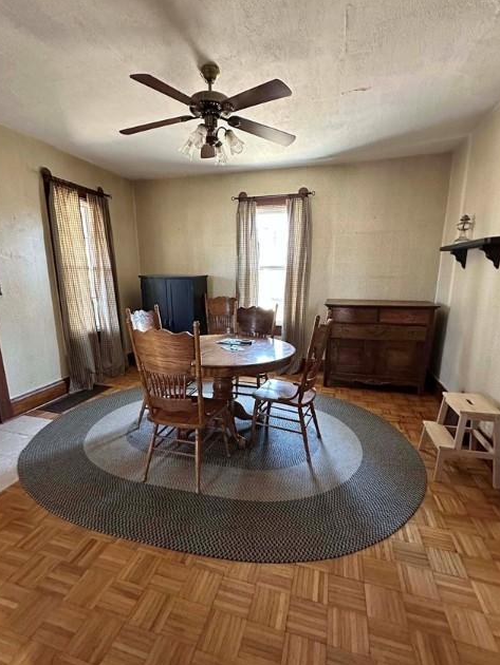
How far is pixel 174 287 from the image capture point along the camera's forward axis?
13.6ft

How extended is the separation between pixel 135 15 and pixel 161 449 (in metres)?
2.48

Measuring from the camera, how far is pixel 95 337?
3.78 m

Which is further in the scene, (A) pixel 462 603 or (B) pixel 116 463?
(B) pixel 116 463

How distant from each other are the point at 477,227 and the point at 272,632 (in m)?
3.19

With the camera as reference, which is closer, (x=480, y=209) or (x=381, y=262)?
(x=480, y=209)

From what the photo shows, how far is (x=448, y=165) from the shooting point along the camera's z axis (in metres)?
3.65

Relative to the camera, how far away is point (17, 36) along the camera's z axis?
5.64 feet

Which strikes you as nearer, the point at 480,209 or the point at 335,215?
the point at 480,209

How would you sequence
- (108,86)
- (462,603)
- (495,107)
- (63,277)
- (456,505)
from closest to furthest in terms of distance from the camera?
(462,603)
(456,505)
(108,86)
(495,107)
(63,277)

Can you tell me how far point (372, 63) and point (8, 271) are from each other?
3.16 meters

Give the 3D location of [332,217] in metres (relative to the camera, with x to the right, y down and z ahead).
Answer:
(0.97, -1.35, 4.01)

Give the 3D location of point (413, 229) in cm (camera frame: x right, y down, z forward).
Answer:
(184, -115, 382)

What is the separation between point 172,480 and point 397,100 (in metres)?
3.08

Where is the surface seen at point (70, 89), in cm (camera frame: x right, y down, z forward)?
(-121, -162, 223)

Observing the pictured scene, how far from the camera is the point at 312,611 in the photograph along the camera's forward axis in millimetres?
1259

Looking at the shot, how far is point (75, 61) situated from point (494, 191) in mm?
2946

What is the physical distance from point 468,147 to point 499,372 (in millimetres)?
2247

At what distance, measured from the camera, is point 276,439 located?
255cm

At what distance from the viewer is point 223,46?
1.84 metres

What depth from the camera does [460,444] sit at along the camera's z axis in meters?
2.07

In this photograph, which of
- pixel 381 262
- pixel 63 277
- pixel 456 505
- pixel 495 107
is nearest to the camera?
pixel 456 505

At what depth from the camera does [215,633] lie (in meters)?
1.16
